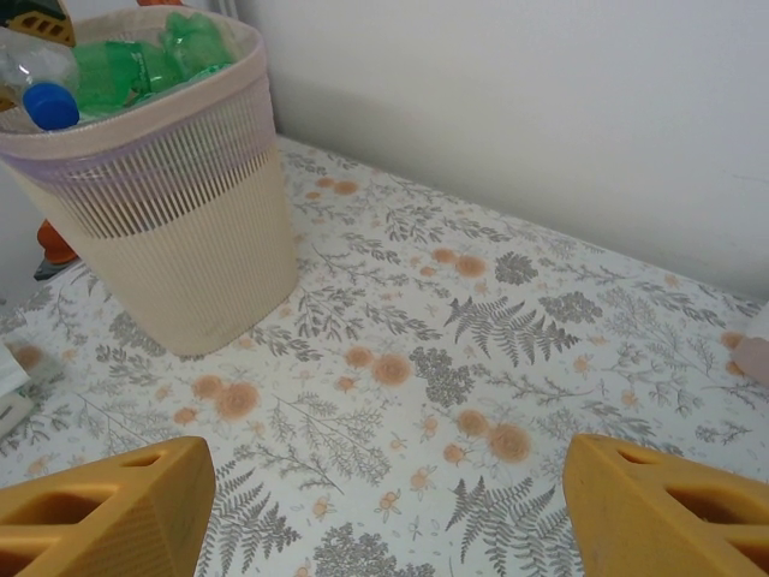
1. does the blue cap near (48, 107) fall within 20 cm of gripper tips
No
